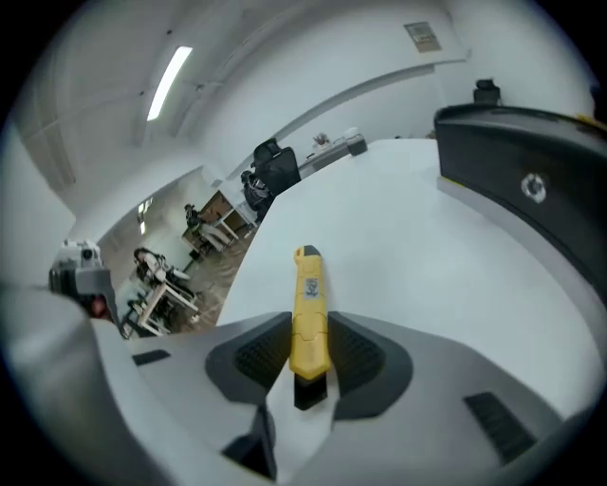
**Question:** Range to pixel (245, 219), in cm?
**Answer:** Around 408.7 centimetres.

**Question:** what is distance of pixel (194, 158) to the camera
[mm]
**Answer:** Its depth is about 2658 millimetres.

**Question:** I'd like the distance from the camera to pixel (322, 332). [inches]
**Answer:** Looks like 3.9 inches.

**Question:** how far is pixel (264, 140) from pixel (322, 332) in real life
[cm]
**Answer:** Roughly 333.4 centimetres.

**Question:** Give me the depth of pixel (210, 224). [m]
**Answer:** Looks like 3.688 metres.

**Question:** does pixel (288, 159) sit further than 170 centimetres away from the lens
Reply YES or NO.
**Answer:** NO

